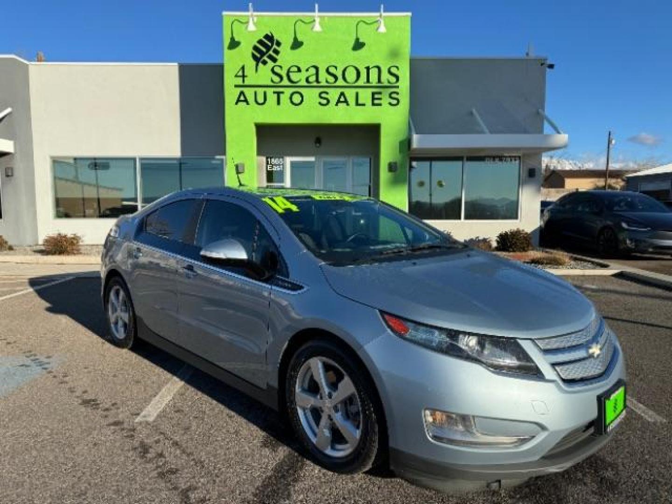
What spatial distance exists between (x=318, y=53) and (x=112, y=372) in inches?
402

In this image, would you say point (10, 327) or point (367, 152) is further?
point (367, 152)

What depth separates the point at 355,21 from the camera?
12.5 m

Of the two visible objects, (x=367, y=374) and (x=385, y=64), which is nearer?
(x=367, y=374)

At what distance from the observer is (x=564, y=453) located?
244cm

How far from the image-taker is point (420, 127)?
1406 cm

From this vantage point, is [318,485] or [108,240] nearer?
[318,485]

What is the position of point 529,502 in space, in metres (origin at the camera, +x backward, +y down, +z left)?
(-2.61, 1.28, -0.99)

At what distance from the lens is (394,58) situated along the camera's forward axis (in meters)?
12.6

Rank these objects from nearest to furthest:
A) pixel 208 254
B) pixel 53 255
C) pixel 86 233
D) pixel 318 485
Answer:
pixel 318 485 < pixel 208 254 < pixel 53 255 < pixel 86 233

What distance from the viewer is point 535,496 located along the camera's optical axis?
266cm

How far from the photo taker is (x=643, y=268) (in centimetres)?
1065

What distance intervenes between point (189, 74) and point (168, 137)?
180cm

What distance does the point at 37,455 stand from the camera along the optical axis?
120 inches

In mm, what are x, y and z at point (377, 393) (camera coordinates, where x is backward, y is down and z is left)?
(-2535, 701, -207)

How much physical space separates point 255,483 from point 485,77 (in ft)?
44.1

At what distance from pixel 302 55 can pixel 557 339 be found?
11550 millimetres

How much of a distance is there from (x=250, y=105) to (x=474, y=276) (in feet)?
35.5

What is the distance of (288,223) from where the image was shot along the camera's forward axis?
342cm

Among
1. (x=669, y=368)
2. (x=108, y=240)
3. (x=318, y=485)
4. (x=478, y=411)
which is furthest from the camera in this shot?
(x=108, y=240)

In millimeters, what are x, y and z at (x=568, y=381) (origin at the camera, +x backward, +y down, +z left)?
(-2449, 619, -1116)

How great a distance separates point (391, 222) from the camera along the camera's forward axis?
13.3 feet

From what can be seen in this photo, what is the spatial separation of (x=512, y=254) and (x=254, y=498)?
34.2ft
